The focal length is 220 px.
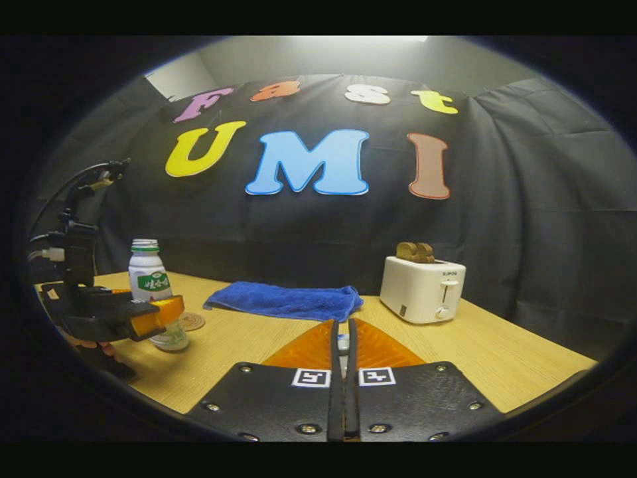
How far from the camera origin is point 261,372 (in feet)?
0.22

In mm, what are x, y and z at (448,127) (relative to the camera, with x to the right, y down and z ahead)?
(501, -506, 608)

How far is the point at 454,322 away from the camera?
0.38m

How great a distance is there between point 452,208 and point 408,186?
0.17 metres

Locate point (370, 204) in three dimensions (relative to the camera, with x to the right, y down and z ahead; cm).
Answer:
(15.6, -11.7, 61.7)

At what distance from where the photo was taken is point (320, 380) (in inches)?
2.51

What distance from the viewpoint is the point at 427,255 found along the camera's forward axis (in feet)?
1.47

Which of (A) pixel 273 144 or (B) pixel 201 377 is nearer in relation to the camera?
(B) pixel 201 377

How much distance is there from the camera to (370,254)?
2.057 ft

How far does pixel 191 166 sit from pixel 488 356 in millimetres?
1085

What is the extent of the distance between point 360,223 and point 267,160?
39.7 cm

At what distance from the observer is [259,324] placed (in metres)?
0.37

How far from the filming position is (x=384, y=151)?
2.048 feet

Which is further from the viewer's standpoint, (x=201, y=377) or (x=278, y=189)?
(x=278, y=189)

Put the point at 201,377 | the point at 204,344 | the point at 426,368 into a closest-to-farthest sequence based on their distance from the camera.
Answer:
the point at 426,368 < the point at 201,377 < the point at 204,344

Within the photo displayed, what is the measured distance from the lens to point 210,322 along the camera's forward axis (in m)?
0.35

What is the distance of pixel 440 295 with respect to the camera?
358 millimetres

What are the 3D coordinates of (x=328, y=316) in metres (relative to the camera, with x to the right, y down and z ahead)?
(0.019, 0.185, 0.420)

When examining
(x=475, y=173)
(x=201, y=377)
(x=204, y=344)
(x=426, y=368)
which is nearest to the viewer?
(x=426, y=368)

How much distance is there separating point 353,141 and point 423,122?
1.013ft

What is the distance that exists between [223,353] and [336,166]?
2.044ft

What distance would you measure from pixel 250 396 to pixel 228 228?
685 millimetres

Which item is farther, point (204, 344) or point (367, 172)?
point (367, 172)
